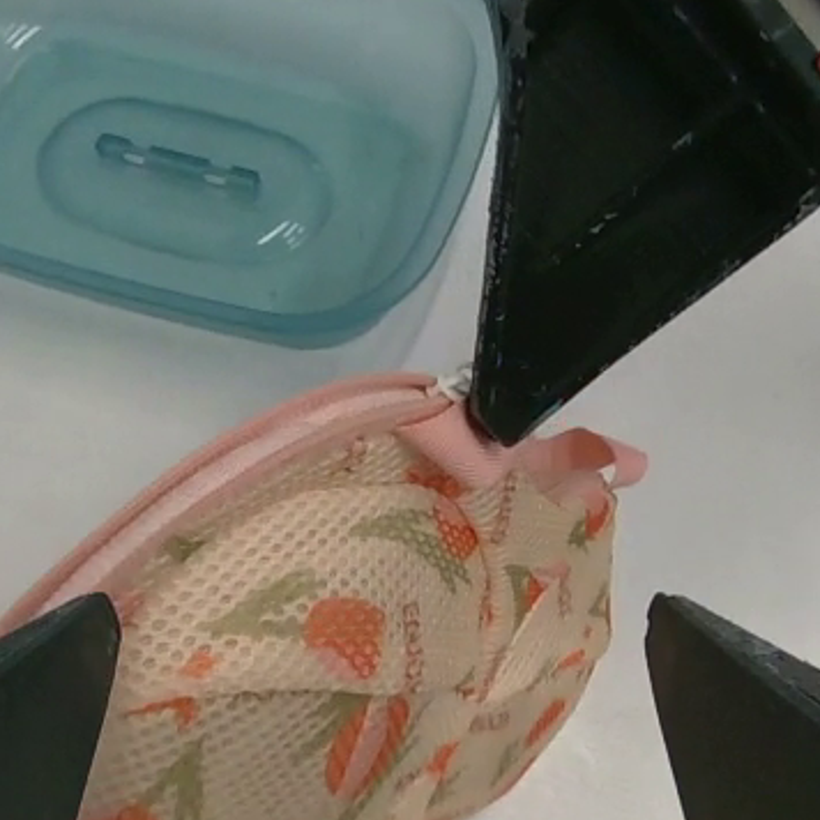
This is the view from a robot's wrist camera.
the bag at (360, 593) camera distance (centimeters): 18.0
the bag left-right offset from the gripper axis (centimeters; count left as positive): 0.4
